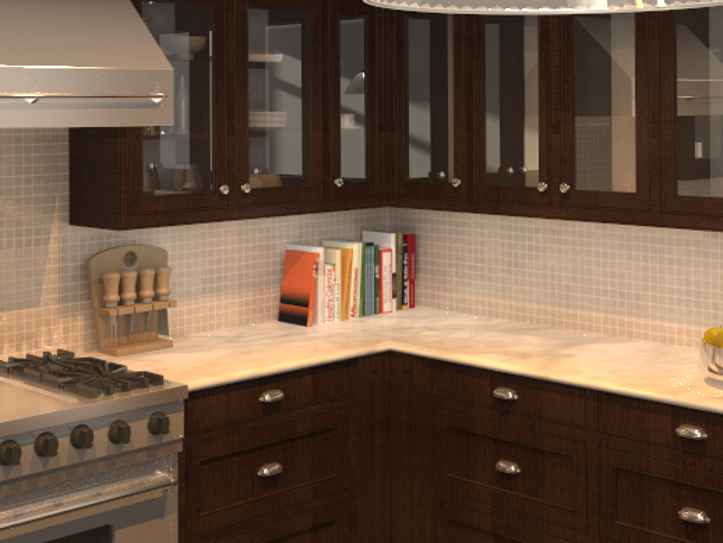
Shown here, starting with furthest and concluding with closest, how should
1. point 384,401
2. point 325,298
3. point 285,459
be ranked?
point 325,298 → point 384,401 → point 285,459

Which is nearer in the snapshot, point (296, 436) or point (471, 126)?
point (296, 436)

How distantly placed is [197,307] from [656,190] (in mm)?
1697

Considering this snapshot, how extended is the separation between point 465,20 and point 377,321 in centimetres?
119

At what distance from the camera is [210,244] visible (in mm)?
4527

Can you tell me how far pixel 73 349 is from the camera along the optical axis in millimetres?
4177

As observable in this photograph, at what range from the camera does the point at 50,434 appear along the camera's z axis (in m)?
3.39

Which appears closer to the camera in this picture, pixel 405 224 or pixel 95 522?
pixel 95 522

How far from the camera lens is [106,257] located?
4.16 metres

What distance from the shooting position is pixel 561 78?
4083mm

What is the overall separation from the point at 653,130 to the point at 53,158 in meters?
1.94

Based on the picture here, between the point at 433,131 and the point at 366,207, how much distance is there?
1.27 ft

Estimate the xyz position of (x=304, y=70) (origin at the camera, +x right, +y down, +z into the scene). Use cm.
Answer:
(-20, -72, 438)

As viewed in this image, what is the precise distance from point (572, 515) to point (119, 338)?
158 cm

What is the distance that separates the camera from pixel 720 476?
3.48 metres

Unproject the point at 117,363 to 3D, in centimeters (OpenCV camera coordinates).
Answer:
(-78, 29, 402)

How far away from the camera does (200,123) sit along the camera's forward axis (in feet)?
13.4

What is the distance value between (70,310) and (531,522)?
1638 millimetres

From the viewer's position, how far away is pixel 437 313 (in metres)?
4.91

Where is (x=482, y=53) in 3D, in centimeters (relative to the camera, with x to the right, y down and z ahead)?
(43, -77, 431)

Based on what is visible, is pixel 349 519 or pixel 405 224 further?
pixel 405 224

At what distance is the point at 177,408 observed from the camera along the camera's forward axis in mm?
3685

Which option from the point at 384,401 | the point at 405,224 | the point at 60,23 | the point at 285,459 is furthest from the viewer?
the point at 405,224
